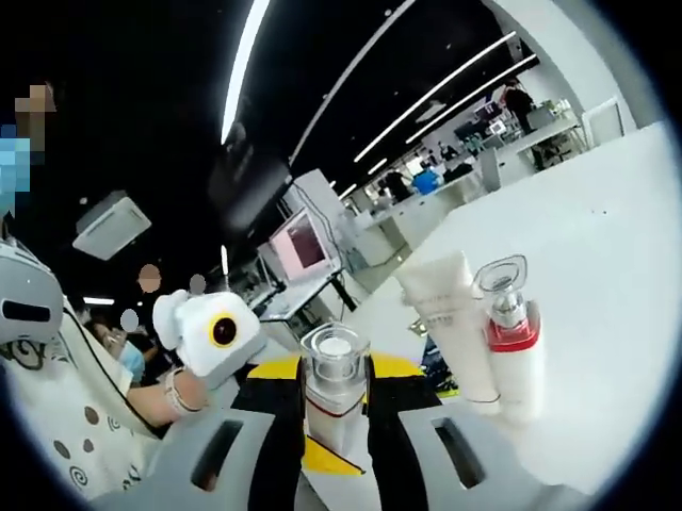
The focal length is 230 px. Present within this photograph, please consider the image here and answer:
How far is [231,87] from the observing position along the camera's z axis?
4.553ft

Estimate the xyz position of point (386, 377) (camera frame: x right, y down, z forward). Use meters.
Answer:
(0.020, 0.049, 0.081)

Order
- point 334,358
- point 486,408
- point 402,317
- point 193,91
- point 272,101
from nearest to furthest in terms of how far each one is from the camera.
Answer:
point 334,358, point 486,408, point 402,317, point 193,91, point 272,101

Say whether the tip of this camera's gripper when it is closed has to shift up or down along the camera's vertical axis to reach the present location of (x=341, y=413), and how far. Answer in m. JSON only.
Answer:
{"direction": "down", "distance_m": 0.025}

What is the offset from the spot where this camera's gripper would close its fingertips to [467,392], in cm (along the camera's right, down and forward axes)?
(11.1, 7.2, 3.0)

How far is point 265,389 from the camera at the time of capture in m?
0.07

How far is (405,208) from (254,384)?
301.7 centimetres

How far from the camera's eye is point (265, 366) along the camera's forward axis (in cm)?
9.0

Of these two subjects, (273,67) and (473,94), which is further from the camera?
(473,94)

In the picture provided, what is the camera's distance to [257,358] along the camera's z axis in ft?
0.58

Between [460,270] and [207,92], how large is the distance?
2.48 m

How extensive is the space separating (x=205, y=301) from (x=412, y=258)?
30.14 inches

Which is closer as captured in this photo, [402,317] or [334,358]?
[334,358]

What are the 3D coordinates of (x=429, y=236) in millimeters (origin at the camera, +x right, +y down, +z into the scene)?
(403, -86, 916)

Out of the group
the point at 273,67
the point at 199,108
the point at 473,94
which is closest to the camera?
the point at 199,108

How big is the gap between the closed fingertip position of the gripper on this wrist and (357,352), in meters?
0.03

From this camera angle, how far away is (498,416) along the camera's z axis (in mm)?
139

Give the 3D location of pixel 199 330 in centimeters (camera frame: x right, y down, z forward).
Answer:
(-10.0, 5.4, 13.7)

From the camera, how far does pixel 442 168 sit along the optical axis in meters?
2.72

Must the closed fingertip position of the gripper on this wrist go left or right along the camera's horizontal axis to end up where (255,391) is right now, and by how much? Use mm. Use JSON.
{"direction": "left", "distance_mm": 41}

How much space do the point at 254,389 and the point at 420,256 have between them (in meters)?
0.78

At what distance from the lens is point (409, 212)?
2.81 meters

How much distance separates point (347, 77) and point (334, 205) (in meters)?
2.41

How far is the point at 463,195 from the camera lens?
2.36 meters

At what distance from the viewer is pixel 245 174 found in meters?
0.72

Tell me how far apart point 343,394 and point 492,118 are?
538.5 centimetres

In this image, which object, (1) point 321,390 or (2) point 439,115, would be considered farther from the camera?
(2) point 439,115
